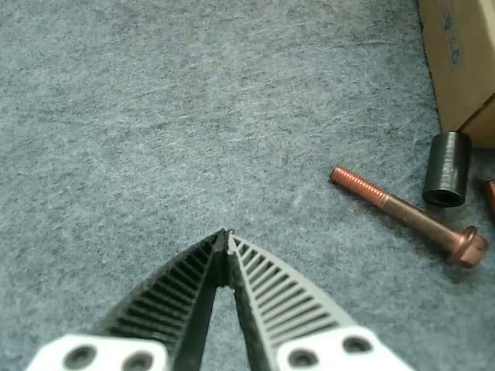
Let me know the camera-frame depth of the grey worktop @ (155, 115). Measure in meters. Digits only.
0.205
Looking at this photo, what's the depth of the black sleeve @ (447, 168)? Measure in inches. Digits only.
6.6
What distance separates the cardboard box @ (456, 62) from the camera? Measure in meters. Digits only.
0.177
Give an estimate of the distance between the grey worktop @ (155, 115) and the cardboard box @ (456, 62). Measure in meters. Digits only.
0.164
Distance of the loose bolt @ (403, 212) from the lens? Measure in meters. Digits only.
0.164
